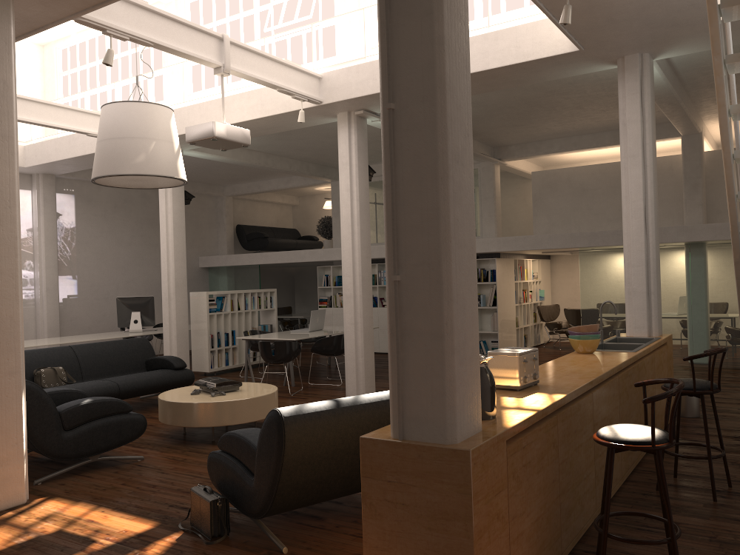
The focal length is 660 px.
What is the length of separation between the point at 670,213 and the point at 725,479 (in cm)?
992

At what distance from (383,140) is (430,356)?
48.3 inches

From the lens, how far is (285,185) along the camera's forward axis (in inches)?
806

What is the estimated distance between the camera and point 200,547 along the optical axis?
16.9 ft

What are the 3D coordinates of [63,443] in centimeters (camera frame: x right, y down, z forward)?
(-330, 179, 707)

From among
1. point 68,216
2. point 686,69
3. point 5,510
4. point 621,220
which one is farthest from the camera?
point 68,216

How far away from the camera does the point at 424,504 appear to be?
3516mm

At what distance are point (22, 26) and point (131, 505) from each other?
5320 mm

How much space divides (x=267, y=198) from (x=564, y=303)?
10975 millimetres

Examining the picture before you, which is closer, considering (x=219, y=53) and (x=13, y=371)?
(x=13, y=371)

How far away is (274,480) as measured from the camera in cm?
485

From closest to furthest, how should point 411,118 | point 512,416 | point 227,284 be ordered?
point 411,118 → point 512,416 → point 227,284

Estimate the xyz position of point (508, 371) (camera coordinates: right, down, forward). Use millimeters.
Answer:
(1069, 727, 5052)

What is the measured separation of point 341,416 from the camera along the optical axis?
16.5 ft

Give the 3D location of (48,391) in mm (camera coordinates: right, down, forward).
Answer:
(-3969, 1402, 8114)

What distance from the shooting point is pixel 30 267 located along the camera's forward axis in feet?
54.5

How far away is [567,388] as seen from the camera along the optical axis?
5.09m

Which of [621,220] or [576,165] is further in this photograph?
[576,165]

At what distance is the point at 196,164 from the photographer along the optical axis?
58.5 ft

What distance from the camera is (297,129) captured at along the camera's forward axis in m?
14.1

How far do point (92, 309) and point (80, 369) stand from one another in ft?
25.5

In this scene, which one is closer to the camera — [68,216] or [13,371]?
[13,371]

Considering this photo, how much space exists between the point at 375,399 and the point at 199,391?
4.40m
